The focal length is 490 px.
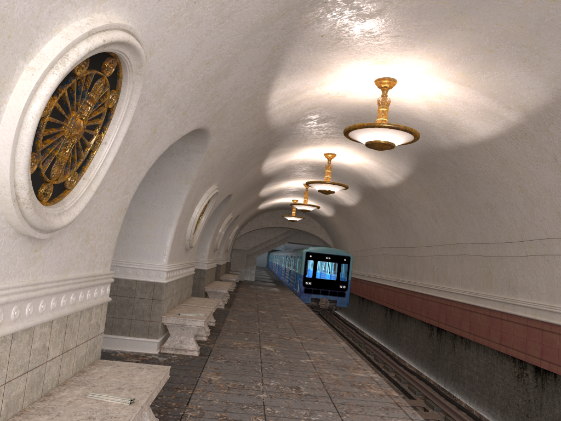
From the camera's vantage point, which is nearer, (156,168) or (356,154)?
(156,168)

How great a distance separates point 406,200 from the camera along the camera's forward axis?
1187 centimetres

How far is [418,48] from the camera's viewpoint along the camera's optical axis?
552 cm

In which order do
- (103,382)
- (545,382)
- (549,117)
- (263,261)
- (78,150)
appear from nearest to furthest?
(78,150)
(103,382)
(549,117)
(545,382)
(263,261)

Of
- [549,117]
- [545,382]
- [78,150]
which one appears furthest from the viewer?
[545,382]

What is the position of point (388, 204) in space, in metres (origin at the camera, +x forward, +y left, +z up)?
(13.34, -2.96, 0.16)

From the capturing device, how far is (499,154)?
7120mm

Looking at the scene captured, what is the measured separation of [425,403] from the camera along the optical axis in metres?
9.40

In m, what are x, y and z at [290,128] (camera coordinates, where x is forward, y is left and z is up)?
(8.47, -0.17, 1.43)

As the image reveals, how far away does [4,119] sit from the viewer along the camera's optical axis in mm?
2007

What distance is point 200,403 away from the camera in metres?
4.75

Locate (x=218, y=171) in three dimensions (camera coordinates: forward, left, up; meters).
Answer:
(7.89, 1.01, 0.64)

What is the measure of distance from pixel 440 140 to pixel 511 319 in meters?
3.22

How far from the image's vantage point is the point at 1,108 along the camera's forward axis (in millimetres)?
1974

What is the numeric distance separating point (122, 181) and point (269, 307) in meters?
10.9

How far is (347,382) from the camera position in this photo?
6249mm

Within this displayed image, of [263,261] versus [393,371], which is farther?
[263,261]

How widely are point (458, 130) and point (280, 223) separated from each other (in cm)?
1850

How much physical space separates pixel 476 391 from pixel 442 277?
2716 mm

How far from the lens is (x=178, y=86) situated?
386 cm

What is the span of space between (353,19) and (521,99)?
2442mm

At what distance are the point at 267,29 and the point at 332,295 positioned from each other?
17.1 metres

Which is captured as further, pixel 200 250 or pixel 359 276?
pixel 359 276
